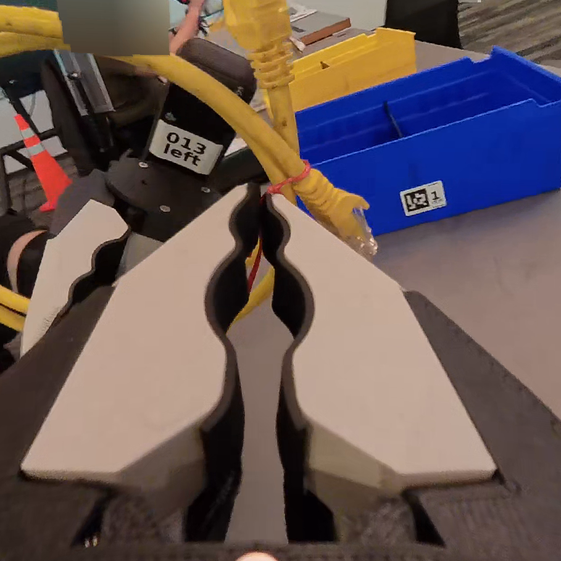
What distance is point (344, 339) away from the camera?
8.6cm

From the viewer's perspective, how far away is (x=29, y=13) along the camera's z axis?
128 mm

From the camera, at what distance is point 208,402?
2.91 inches

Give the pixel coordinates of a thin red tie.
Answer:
[275,189]

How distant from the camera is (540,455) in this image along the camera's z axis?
70 mm

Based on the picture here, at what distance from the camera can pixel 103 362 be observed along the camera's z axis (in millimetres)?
79

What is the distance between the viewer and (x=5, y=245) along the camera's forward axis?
1.248 feet

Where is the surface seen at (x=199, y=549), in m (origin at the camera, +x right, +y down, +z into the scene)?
(-0.009, 0.028, 0.054)

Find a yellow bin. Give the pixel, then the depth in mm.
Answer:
(350,60), 892 mm

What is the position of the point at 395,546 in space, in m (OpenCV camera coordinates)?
(0.012, 0.028, 0.056)

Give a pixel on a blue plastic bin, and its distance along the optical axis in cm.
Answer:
[473,150], 46.0 cm

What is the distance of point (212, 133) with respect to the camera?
0.274 metres

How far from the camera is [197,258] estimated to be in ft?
0.334

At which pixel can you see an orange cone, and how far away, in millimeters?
(43, 157), 3472 millimeters
